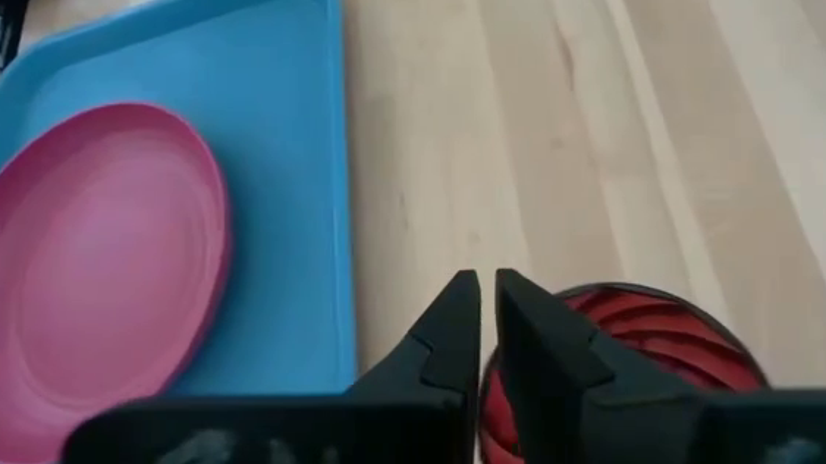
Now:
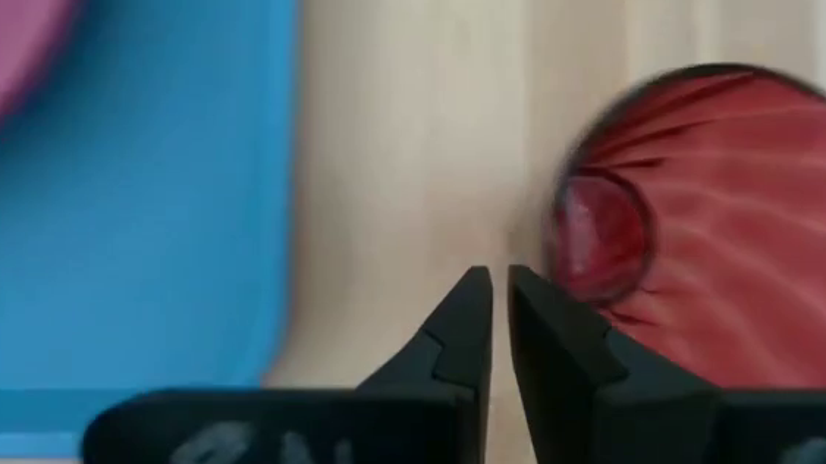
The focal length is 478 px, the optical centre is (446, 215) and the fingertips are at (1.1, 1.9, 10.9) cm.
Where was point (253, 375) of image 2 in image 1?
out of view
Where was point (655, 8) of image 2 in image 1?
[627, 192]
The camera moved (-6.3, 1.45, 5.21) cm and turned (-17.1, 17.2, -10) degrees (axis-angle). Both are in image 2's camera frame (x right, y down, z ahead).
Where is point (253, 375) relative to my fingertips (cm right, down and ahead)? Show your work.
Match in image 1: out of view, so can't triangulate
Depth: about 20.0 cm
Right of the camera = (x - centre x) * depth / focal length = (253 - 446) * 20.0 / 478 = -8.1 cm
Down from the camera = (y - centre y) * depth / focal length = (375 - 215) * 20.0 / 478 = 6.7 cm
Offset = (right, down, depth) - fingertips = (-8.1, 6.7, 20.0) - (1.1, 1.9, 10.9) = (-9.2, 4.8, 9.1) cm
Would closing now pinch that exact spot? no
